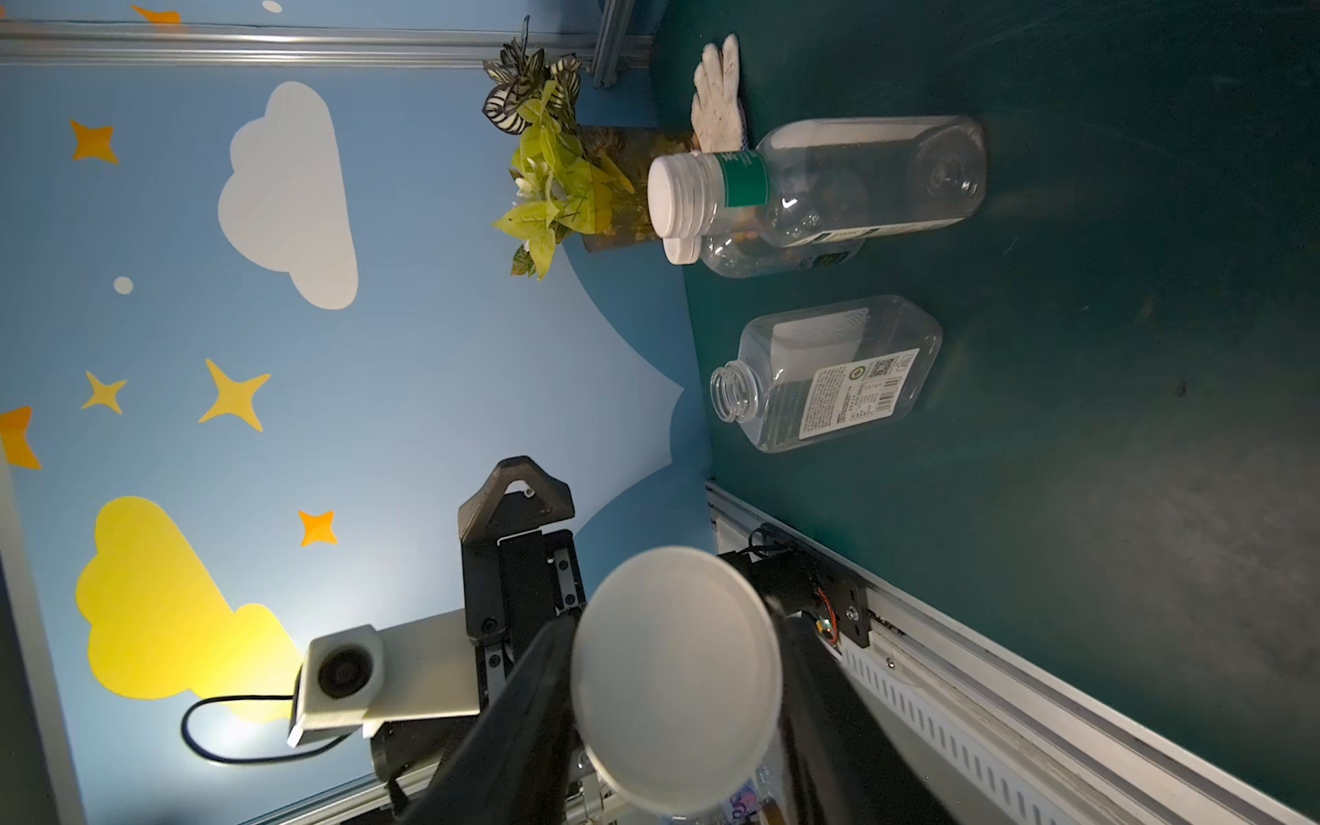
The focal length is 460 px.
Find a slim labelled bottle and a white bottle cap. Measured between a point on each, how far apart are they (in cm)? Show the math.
Slim labelled bottle: at (827, 373), depth: about 31.5 cm
White bottle cap: at (685, 181), depth: about 23.7 cm
Offset in the image plane: about 13.5 cm
Depth offset = 31.5 - 23.7 = 7.8 cm
Total distance = sqrt(offset in the image plane^2 + depth offset^2) = sqrt(13.5^2 + 7.8^2) = 15.6 cm
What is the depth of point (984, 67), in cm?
27.0
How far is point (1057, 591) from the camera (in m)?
0.283
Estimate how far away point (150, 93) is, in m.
0.653
